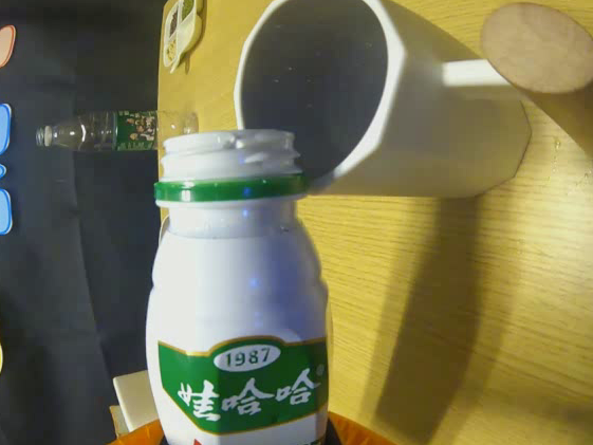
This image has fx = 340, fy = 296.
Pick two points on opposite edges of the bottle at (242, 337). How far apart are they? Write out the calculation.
Real size ≈ 5.0 cm
Edge pixels: (146, 337), (327, 337)
Apparent size = 327 - 146 = 181 px
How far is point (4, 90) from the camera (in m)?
0.524
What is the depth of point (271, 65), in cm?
12.1
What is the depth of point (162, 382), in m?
0.092
